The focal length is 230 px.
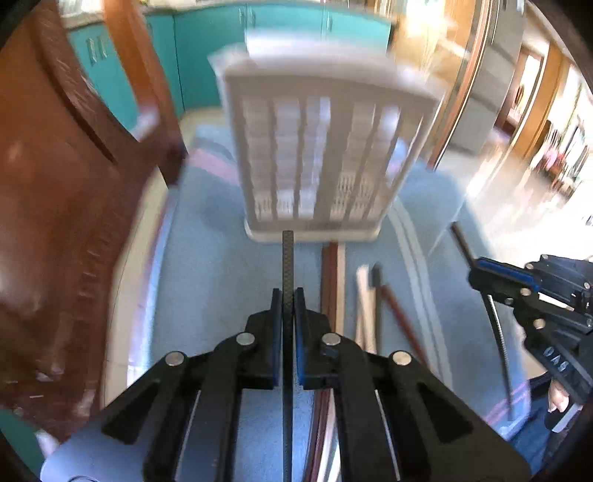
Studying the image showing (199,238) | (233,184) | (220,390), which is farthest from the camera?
(233,184)

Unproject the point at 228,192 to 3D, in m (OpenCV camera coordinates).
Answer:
(-0.057, -0.045, 0.212)

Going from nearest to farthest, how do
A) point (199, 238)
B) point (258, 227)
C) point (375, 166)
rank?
point (375, 166), point (258, 227), point (199, 238)

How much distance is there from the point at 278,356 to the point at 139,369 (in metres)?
0.117

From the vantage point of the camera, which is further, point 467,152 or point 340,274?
point 467,152

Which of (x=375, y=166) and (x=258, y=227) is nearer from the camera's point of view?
(x=375, y=166)

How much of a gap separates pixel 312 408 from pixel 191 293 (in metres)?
0.116

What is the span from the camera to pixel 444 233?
0.599ft

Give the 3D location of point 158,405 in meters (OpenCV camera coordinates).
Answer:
(-0.037, 0.048, 0.044)

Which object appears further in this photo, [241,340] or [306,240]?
[306,240]

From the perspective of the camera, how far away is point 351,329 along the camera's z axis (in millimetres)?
143

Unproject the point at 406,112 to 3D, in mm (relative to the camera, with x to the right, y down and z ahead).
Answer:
(55, -58, 82)

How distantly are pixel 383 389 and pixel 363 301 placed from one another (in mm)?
95

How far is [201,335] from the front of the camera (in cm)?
13.7

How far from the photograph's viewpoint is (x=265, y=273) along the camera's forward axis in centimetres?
16.8

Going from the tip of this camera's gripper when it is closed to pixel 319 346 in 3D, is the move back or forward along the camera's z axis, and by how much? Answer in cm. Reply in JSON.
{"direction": "back", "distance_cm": 5.4}

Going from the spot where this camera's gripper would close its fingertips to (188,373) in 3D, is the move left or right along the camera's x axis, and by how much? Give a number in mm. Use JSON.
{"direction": "left", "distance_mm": 34}

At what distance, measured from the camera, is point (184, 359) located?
6.5 cm

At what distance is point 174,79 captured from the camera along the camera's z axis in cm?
98.4

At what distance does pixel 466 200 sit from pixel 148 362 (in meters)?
0.341

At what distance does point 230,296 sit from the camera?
0.155 meters

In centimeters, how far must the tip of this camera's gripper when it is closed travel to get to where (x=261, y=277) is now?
4.1

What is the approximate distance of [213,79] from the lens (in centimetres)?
105.7

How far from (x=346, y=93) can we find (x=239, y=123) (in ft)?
0.156

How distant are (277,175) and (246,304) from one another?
9.1 cm

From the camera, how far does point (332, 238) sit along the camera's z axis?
0.552 feet

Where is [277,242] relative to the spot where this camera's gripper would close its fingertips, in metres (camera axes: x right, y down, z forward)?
(-0.007, -0.032, 0.038)
